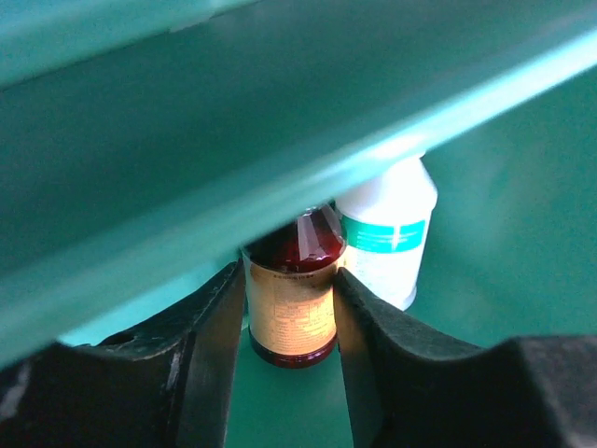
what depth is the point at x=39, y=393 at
0.038 m.
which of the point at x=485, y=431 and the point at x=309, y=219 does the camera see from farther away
The point at x=309, y=219.
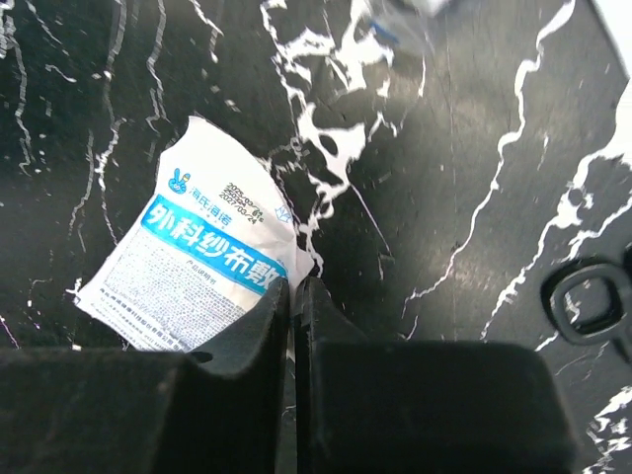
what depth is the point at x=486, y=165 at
0.144 m.
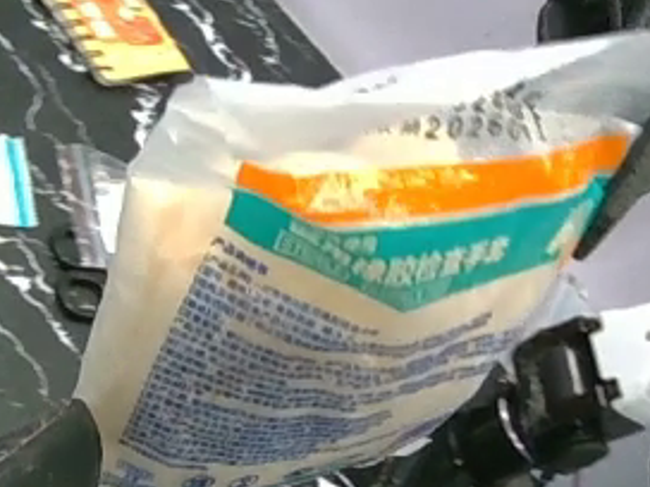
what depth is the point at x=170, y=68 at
0.679 m.
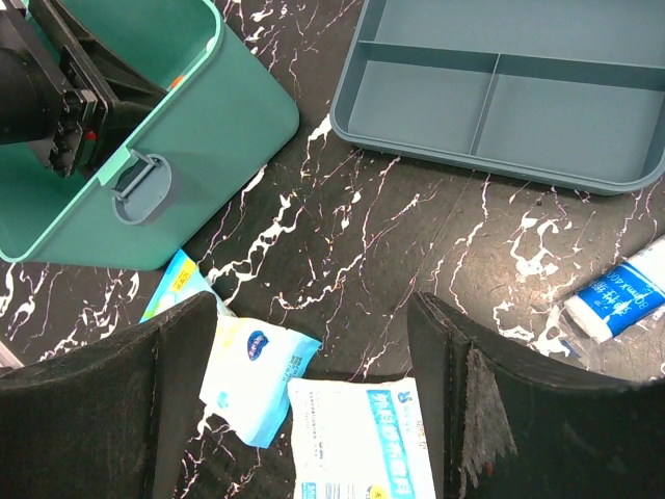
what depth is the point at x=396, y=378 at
0.292 m.
